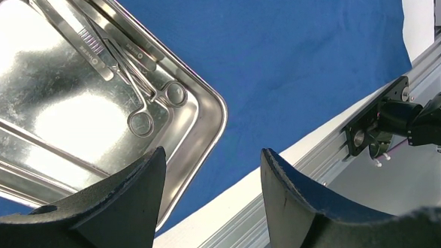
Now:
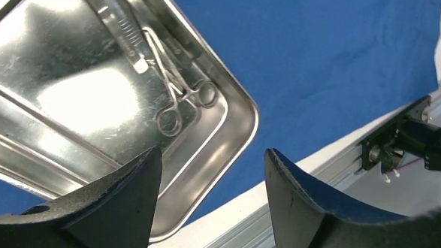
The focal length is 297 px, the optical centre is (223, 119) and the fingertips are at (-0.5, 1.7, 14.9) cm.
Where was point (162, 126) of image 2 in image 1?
[135, 128]
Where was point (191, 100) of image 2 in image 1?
[161, 101]
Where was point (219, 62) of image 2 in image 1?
[181, 62]
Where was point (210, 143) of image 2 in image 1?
[186, 140]
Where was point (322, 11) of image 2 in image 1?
[278, 4]
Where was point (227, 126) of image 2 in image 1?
[200, 123]
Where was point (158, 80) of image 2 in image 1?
[125, 85]
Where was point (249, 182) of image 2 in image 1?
[232, 177]
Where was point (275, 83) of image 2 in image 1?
[242, 77]
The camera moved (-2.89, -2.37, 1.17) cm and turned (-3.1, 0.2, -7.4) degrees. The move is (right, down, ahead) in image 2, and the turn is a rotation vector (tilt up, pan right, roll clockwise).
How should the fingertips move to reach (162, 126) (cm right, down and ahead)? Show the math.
Same point in image 1: (135, 128)
Lens distortion: small
Without the rotation = (135, 128) rotated by (3.1, -0.2, 7.4) degrees = (134, 100)
Shift in x = 134 - 162 = -28 px
Pixels from centre = 134 - 223 = -89 px
Depth = (focal length × move right - pixels from centre × move ahead) / shift = (297 × (-2.89) - (-89) × 1.17) / (-28) = (-858.33 - (-104.13)) / (-28) = -754.2 / (-28) = 26.9 cm
Right of the camera = (x - centre x) × depth / focal length = (162 - 223) × 26.9 / 297 = -5.5 cm
Down from the camera = (y - centre y) × depth / focal length = (126 - 119) × 26.9 / 297 = 0.6 cm
From the fingertips = (right, down, depth) - fingertips = (-5.5, 0.6, 26.9) - (-0.5, 1.7, 14.9) = (-5.0, -1.1, 12.0) cm
Between the fingers? no
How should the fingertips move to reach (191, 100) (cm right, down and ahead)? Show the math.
Same point in image 1: (161, 101)
Lens distortion: small
Without the rotation = (161, 101) rotated by (3.1, -0.2, 7.4) degrees = (163, 77)
Shift in x = 163 - 191 = -28 px
Pixels from centre = 163 - 223 = -60 px
Depth = (focal length × move right - pixels from centre × move ahead) / shift = (297 × (-2.89) - (-60) × 1.17) / (-28) = (-858.33 - (-70.2)) / (-28) = -788.13 / (-28) = 28.1 cm
Right of the camera = (x - centre x) × depth / focal length = (191 - 223) × 28.1 / 297 = -3.0 cm
Down from the camera = (y - centre y) × depth / focal length = (100 - 119) × 28.1 / 297 = -1.8 cm
From the fingertips = (right, down, depth) - fingertips = (-3.0, -1.8, 28.1) - (-0.5, 1.7, 14.9) = (-2.5, -3.5, 13.2) cm
Between the fingers? no
